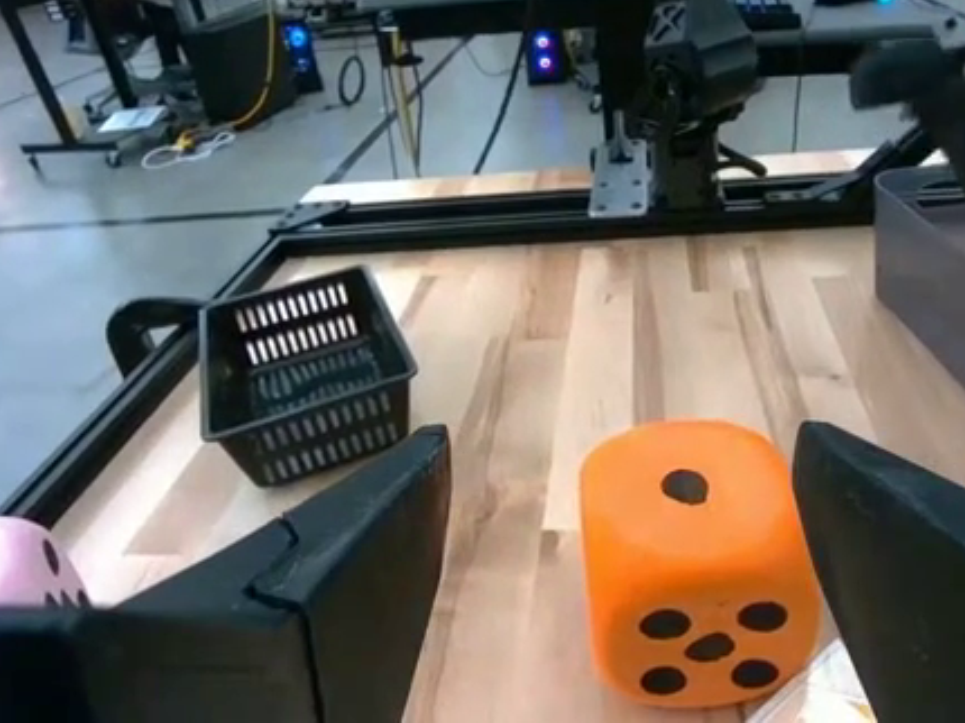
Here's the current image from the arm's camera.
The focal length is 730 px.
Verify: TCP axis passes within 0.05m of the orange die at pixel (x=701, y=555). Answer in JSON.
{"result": false}
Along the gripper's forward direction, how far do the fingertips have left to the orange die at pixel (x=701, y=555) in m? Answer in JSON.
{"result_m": 0.101}
